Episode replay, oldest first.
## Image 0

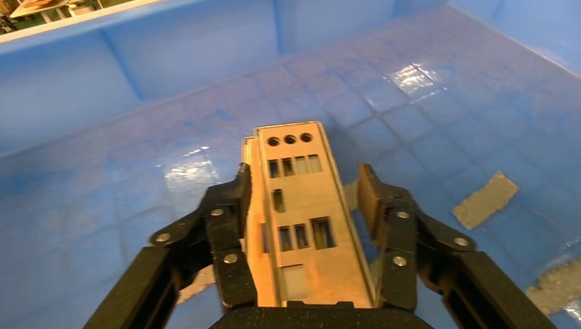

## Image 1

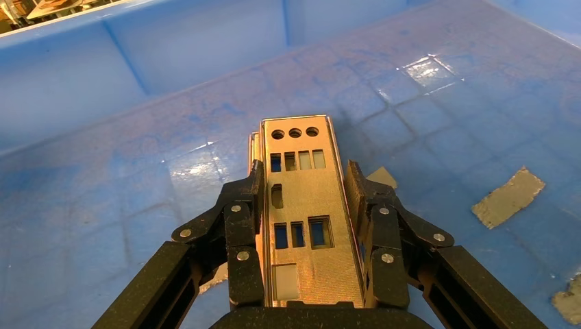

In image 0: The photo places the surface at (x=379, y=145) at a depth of 205 millimetres.
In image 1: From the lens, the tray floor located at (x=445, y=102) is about 210 millimetres away.
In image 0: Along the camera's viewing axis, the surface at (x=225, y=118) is 226 millimetres out.
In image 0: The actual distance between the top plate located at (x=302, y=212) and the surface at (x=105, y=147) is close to 158 millimetres.
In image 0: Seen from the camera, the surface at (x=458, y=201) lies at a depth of 179 millimetres.
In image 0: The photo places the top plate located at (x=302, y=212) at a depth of 156 millimetres.
